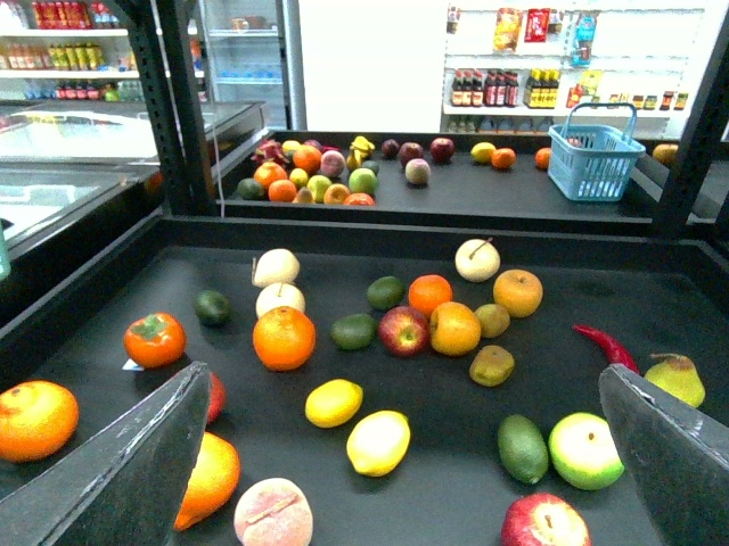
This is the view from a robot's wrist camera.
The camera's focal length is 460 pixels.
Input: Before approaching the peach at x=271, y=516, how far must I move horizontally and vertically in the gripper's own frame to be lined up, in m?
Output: left by 0.099, down by 0.353
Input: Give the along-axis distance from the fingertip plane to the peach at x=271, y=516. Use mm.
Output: 188
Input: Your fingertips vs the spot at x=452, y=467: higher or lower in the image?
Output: higher
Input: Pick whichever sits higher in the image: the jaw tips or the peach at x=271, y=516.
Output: the jaw tips
